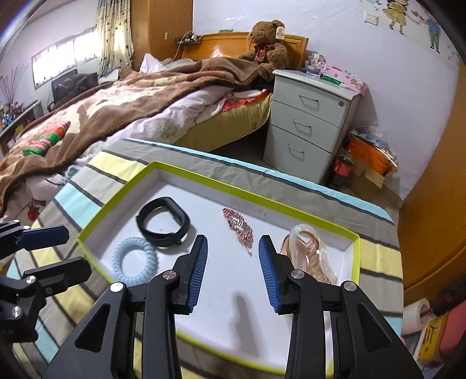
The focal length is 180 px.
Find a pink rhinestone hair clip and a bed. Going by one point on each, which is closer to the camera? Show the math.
Pink rhinestone hair clip: pixel (238, 226), depth ≈ 20.0 cm
Bed: pixel (116, 111), depth ≈ 55.9 cm
Depths: 20.0 < 55.9
Closer: pink rhinestone hair clip
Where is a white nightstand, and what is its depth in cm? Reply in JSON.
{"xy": [312, 122], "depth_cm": 74.3}
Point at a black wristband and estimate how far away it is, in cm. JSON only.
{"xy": [163, 223], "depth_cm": 19.9}
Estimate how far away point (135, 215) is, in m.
0.203
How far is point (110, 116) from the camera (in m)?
0.525
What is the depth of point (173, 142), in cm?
58.9
